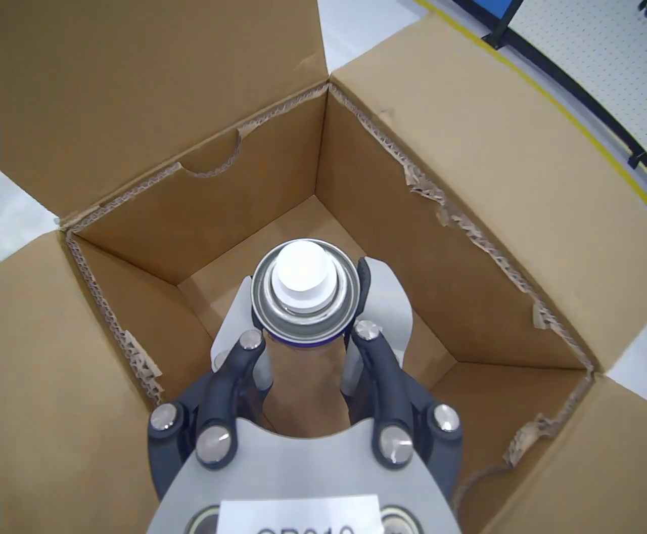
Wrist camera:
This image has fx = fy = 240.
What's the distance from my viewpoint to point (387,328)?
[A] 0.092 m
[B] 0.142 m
A
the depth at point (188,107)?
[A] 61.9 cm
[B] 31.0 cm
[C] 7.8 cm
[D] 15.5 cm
D
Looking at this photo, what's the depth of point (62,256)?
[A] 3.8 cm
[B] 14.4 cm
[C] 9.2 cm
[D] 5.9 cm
B
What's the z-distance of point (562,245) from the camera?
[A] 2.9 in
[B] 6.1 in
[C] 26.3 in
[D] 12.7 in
B
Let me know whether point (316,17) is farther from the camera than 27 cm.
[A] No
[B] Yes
A
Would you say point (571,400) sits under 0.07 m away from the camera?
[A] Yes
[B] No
B
